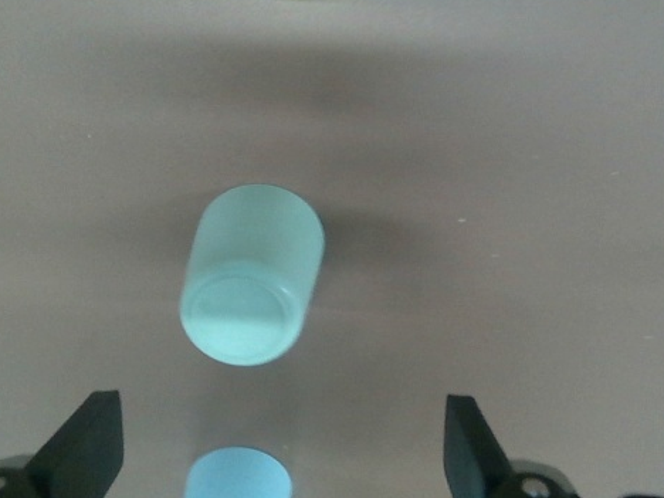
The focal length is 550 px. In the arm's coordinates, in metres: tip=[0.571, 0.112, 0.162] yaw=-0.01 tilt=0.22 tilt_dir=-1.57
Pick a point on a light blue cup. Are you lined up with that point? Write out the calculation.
Light blue cup: at (260, 237)
Spot straight below the gripper: (300, 252)
Gap right in the image ≈ -0.019 m
Gap up in the image ≈ 0.009 m
Image right, in the arm's axes = (cos(yaw), sin(yaw)) = (cos(-0.01), sin(-0.01)) = (1.000, -0.010)
Image up, in the arm's axes = (-sin(yaw), cos(yaw)) = (0.010, 1.000)
Move = gap right · image right + gap up · image up = -0.019 · (1.000, -0.010) + 0.009 · (0.010, 1.000) = (-0.019, 0.009) m
Target = tip + move = (0.571, 0.112) + (-0.019, 0.009) = (0.552, 0.121) m
Length of the move = √((-0.019)² + 0.009²) = 0.021 m
Lined up (within 0.02 m)? 0.021 ≥ 0.02, so no
